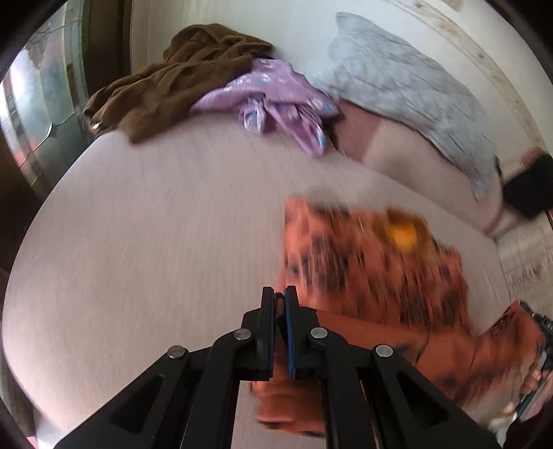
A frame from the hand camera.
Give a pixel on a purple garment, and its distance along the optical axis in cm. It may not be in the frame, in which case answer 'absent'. (277, 97), 33 centimetres
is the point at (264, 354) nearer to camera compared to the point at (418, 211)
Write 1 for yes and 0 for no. 1
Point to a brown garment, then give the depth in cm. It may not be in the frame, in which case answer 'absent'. (173, 79), 33 centimetres
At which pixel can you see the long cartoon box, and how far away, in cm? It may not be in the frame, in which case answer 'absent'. absent
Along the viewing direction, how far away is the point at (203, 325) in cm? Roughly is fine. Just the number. 22
